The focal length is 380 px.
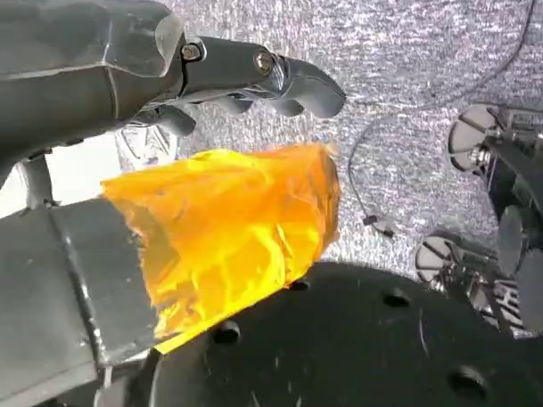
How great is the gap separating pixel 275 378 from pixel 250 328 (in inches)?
0.72

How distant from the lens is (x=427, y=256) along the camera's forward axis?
1.997 feet

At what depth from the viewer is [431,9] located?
50.7cm

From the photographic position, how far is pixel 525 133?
0.451m

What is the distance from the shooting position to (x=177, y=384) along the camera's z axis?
100 millimetres

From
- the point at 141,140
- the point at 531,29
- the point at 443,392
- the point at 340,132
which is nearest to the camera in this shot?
the point at 443,392

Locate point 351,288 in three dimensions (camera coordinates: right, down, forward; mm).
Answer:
(27, 29, 130)

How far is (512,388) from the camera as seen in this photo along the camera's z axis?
98 millimetres

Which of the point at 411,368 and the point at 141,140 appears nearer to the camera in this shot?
the point at 411,368

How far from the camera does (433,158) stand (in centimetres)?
56.4

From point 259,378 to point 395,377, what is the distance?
0.036 meters

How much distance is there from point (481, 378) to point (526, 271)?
206 millimetres

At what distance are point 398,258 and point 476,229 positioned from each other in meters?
0.133

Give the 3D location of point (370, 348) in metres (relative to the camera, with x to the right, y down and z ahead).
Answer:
(0.028, 0.041, 0.110)

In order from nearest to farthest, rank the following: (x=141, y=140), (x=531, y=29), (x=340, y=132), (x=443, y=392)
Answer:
(x=443, y=392) < (x=531, y=29) < (x=340, y=132) < (x=141, y=140)

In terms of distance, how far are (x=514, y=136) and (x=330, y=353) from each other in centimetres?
45.4

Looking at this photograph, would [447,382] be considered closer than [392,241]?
Yes

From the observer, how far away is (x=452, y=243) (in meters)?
0.581

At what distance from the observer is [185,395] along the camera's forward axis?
97mm

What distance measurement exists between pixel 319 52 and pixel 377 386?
0.595 m

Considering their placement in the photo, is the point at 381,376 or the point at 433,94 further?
the point at 433,94

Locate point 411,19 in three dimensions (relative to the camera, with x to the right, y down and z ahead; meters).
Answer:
(0.186, -0.247, 0.525)

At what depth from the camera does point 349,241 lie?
69.4 cm
